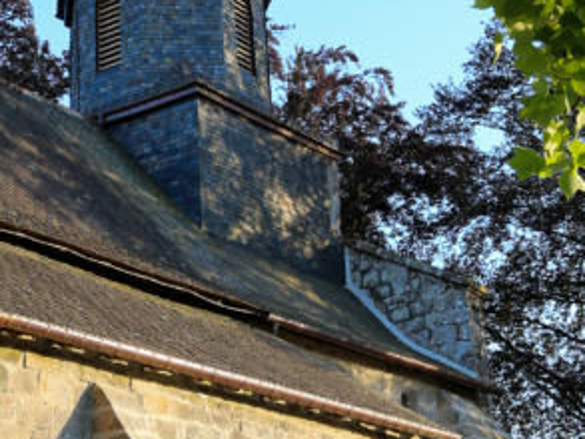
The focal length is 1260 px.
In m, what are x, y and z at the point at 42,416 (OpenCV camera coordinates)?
(-1.98, 1.57, 9.94)

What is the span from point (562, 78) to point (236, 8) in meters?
14.9

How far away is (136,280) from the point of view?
13.2 meters

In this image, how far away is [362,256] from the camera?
20006 millimetres

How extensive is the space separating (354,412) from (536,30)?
7089 mm

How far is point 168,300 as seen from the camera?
1359 centimetres

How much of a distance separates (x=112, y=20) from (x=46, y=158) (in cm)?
522

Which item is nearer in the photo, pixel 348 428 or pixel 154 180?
pixel 348 428

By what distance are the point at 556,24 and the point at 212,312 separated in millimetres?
8724

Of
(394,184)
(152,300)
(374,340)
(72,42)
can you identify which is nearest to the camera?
(152,300)

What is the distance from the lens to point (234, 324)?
14.1 metres

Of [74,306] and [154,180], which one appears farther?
[154,180]

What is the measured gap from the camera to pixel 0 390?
31.6ft

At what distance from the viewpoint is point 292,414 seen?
12222 millimetres

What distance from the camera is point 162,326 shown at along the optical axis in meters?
12.0

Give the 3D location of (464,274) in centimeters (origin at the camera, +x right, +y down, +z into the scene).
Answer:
(268, 86, 2020)

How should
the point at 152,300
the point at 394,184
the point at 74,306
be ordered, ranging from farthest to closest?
1. the point at 394,184
2. the point at 152,300
3. the point at 74,306

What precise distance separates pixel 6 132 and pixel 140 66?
4.52 m

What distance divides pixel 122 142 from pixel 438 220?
586 centimetres

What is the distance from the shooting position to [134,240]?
47.9ft

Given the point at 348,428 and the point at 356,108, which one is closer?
the point at 348,428

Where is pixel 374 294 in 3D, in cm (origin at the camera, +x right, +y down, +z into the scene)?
(125, 115, 1967)

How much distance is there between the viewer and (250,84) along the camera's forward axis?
66.5ft
